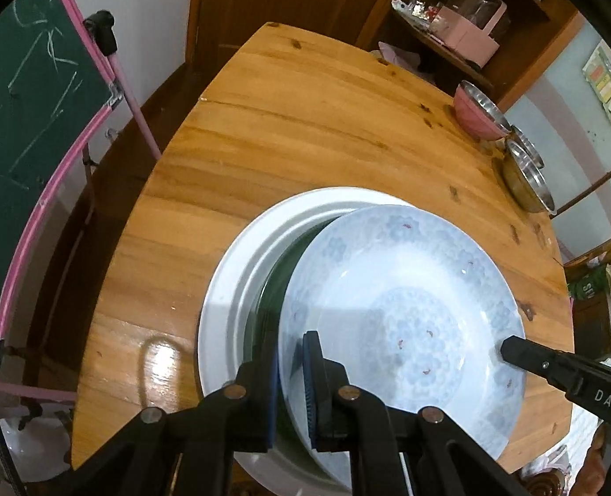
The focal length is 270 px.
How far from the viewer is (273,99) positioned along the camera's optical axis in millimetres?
254

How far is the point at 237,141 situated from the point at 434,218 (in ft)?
0.550

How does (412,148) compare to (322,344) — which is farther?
(412,148)

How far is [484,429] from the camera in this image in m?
0.123

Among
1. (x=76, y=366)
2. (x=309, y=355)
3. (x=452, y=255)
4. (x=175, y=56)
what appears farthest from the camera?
(x=175, y=56)

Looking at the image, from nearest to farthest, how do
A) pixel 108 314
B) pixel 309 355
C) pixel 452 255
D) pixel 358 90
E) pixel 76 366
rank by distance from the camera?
pixel 309 355 < pixel 108 314 < pixel 452 255 < pixel 358 90 < pixel 76 366

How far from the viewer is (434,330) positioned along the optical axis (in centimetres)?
16.7

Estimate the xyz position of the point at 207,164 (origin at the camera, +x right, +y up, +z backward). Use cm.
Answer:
(-7.5, 6.6, -19.5)

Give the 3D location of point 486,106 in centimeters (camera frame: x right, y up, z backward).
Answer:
(34.7, 27.6, -37.7)

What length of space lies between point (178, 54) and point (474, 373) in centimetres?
164.7

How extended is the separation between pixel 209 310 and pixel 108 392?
85mm

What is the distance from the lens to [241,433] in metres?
0.060

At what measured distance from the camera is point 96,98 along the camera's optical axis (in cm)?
31.1

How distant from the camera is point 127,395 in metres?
0.114

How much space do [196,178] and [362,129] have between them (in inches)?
7.29

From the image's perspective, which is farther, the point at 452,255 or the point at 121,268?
the point at 452,255

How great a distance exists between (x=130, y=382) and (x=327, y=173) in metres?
0.214

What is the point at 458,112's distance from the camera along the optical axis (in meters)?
0.377

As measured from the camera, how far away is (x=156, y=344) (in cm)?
13.3

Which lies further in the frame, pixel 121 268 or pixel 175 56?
pixel 175 56

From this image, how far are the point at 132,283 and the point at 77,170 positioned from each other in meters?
0.846

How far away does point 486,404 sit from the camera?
0.446 ft

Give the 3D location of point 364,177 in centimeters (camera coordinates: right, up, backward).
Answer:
(5.4, 6.5, -23.9)
